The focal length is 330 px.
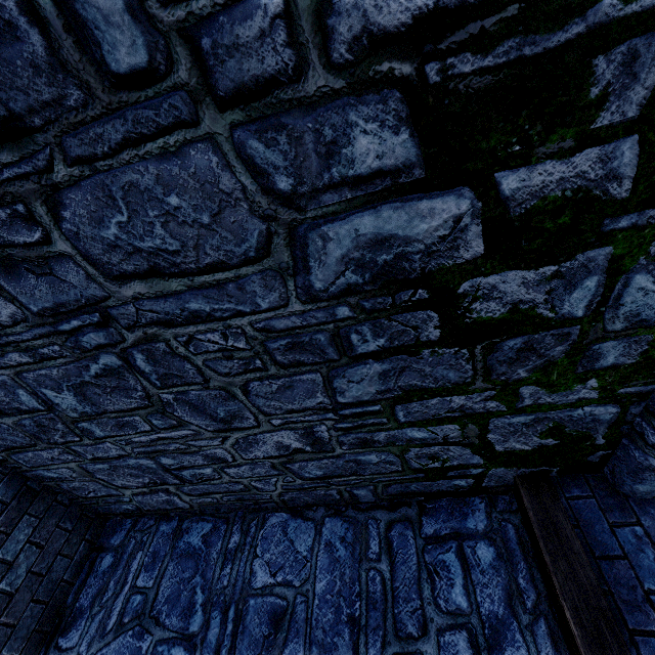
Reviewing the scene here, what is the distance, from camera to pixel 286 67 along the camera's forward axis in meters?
1.05

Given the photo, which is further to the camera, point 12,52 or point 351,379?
point 351,379

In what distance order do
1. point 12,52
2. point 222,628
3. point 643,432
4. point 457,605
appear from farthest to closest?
point 222,628
point 457,605
point 643,432
point 12,52

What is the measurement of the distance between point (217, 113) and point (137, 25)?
0.99ft

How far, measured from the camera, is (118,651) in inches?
114

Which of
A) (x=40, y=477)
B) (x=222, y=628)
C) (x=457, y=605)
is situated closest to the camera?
(x=457, y=605)

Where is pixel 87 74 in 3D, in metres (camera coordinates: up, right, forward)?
(0.84, -0.80, 1.09)

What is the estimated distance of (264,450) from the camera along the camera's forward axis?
2.64 metres

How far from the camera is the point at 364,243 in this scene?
1.42m

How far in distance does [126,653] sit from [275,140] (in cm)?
422

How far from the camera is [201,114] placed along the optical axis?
1.15 meters

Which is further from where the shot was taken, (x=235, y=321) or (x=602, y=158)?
(x=235, y=321)

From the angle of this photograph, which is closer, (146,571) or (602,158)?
(602,158)

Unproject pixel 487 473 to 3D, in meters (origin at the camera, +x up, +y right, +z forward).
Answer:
(-1.18, 1.30, 2.66)

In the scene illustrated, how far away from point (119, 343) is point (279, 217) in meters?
1.29

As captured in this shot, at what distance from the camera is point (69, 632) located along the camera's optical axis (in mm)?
3137

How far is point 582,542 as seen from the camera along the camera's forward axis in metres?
2.27

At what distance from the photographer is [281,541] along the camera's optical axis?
3.16m

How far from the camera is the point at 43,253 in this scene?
1556 millimetres

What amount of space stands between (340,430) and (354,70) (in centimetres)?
206

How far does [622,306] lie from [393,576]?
8.48 ft

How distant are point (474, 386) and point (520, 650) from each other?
73.3 inches

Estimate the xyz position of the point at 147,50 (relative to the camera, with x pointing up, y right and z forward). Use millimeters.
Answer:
(880, -571, 1041)
